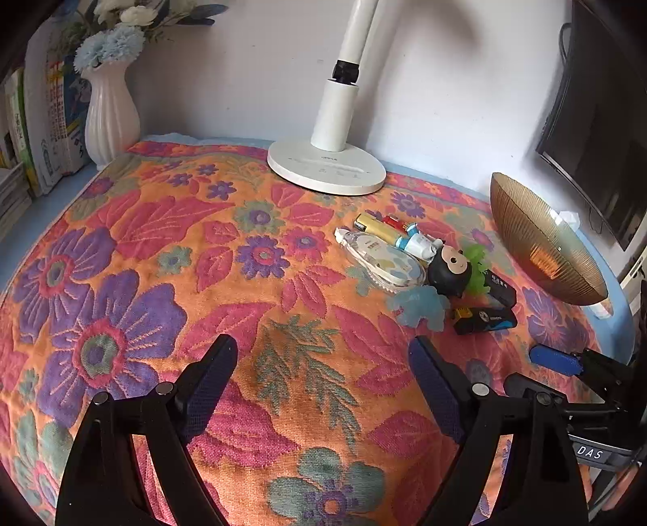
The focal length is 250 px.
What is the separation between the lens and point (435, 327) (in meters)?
0.148

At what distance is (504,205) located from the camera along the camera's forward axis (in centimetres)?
23.7

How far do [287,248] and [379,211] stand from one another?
120mm

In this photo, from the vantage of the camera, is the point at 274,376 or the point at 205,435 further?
the point at 274,376

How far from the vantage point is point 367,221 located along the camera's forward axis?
0.725ft

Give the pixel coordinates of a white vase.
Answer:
(111,117)

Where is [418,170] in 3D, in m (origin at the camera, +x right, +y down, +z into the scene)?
(0.188, -0.193, 0.426)

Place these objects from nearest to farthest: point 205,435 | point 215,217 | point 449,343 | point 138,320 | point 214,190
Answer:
point 205,435, point 138,320, point 449,343, point 215,217, point 214,190

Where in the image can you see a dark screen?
[598,121]

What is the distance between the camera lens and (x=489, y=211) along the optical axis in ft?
1.156

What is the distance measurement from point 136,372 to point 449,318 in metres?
0.218

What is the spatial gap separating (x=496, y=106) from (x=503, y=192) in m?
0.254

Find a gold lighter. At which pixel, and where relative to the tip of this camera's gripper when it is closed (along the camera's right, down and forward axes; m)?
(373, 226), offset (0.048, -0.074, 0.088)

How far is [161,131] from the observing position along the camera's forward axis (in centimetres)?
34.0

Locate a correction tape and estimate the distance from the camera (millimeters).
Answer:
(384, 259), 179 millimeters

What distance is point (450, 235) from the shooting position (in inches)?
10.39

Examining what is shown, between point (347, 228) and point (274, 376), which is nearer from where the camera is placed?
point (274, 376)

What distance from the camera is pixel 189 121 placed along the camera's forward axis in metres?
0.337

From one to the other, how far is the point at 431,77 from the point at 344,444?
48.3cm

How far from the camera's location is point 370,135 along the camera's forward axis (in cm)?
38.1

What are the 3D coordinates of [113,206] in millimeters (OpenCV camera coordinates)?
(-205, -63, 177)
